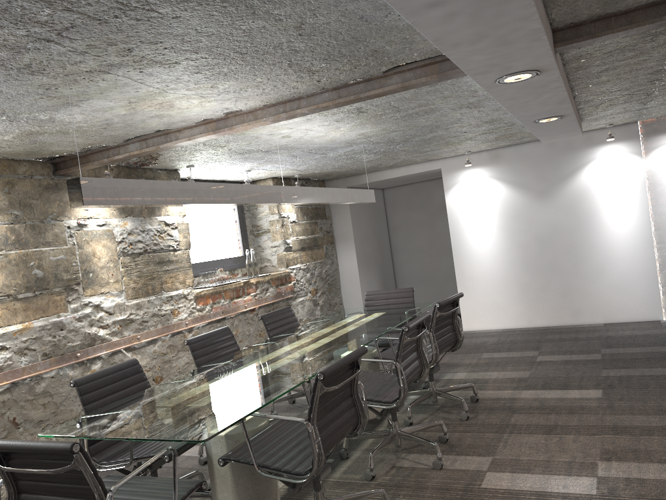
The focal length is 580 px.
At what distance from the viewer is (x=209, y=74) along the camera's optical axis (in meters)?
2.52

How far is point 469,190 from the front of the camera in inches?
275

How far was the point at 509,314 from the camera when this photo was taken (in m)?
6.90

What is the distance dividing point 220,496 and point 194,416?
69 centimetres

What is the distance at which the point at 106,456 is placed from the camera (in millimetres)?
2927

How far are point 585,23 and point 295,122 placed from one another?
186 cm

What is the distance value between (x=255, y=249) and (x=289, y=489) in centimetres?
440

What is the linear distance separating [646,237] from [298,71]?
16.6ft

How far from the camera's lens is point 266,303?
6.05 meters

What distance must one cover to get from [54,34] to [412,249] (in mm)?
7242

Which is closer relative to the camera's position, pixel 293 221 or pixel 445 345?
pixel 445 345

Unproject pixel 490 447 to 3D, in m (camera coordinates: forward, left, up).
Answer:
(3.44, -0.94, -1.18)

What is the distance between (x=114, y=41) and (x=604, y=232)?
19.0ft

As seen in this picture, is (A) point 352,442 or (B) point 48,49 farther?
(A) point 352,442

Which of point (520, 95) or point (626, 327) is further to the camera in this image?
point (626, 327)

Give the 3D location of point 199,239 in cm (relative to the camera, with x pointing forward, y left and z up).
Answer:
(587, 135, 10)

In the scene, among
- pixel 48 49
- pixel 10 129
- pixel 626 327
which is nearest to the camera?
pixel 48 49

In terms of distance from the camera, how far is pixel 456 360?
5.71 meters

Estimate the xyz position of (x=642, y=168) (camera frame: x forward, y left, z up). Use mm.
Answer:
(6183, -3315, 875)

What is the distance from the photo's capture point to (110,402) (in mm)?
3057

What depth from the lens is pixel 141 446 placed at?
3.00 m

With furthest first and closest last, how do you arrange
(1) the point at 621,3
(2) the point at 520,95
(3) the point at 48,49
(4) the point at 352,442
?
(4) the point at 352,442 → (2) the point at 520,95 → (1) the point at 621,3 → (3) the point at 48,49

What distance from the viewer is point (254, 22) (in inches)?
79.1
